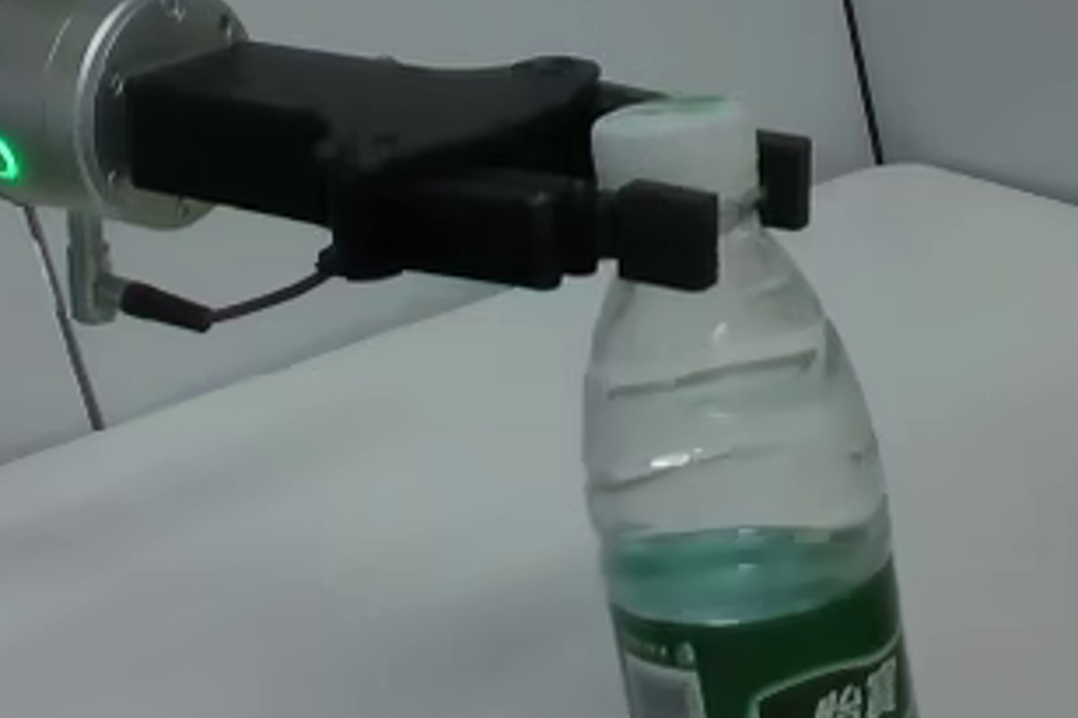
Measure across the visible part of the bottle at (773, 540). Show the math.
Actual size ≈ 5.6 cm
Endpoints: (605, 573), (887, 518)
Size in the image = √((887 - 605)² + (573 - 518)²) = 287 px
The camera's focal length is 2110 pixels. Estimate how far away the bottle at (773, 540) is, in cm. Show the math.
Distance from the camera = focal length × actual size / size in the image = 2110 × 5.6 / 287 = 41.2 cm
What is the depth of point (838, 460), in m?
0.407
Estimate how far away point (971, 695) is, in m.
0.549
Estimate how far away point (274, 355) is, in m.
0.946
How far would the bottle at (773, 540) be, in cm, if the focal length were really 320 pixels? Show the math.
Distance from the camera = focal length × actual size / size in the image = 320 × 5.6 / 287 = 6.2 cm
